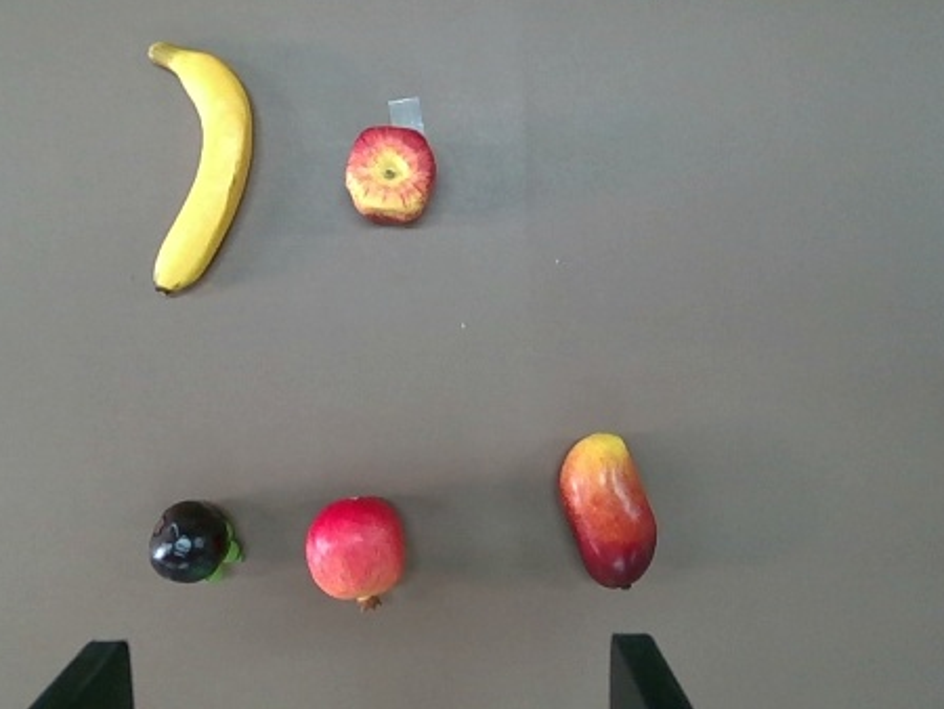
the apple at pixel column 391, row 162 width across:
6.3 centimeters.
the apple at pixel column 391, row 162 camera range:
57.8 centimeters.
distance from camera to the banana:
60.9 centimeters.
